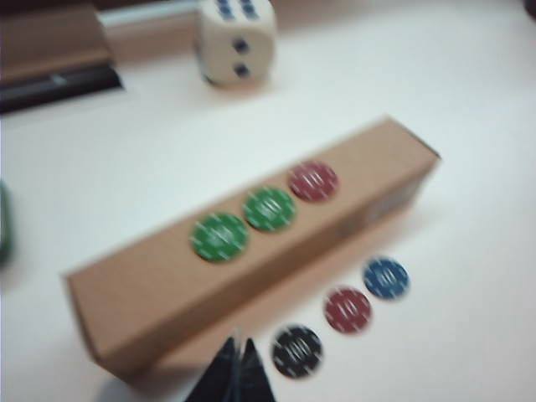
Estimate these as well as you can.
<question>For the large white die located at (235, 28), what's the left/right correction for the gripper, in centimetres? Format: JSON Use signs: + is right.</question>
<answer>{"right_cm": -3.6}</answer>
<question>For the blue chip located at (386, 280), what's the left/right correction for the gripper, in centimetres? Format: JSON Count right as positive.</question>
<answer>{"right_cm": 10.2}</answer>
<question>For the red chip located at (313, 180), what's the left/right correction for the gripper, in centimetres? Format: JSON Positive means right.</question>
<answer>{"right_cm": 3.7}</answer>
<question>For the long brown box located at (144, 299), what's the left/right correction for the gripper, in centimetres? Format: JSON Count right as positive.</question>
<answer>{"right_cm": -7.3}</answer>
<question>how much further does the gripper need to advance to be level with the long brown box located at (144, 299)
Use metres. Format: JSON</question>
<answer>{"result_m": 0.112}</answer>
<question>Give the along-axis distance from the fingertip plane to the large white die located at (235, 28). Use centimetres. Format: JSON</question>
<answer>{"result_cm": 37.5}</answer>
